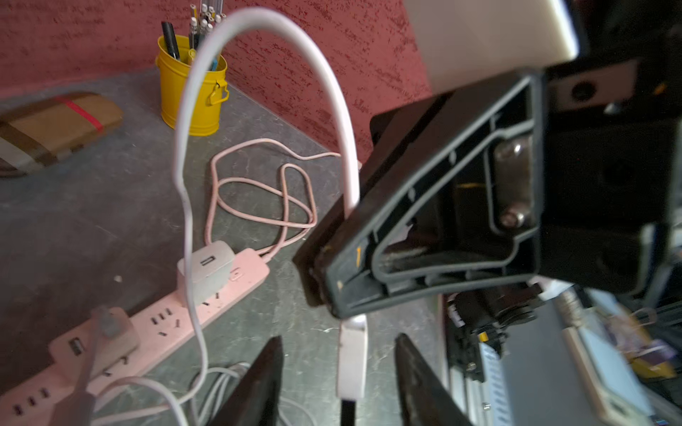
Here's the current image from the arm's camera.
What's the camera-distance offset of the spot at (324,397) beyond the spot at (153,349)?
The spot at (324,397) is farther by 6.3 cm.
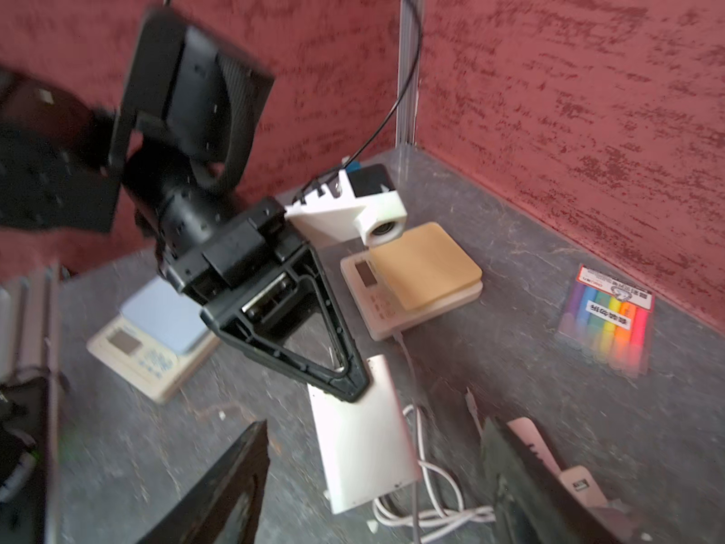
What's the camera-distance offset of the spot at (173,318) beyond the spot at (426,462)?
The spot at (173,318) is farther by 8.9 cm.
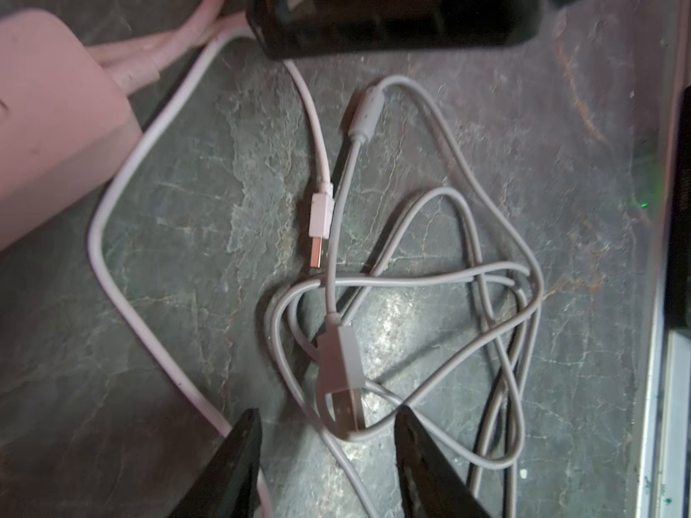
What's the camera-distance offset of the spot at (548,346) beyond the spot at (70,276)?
The spot at (548,346) is farther by 7.5 cm.
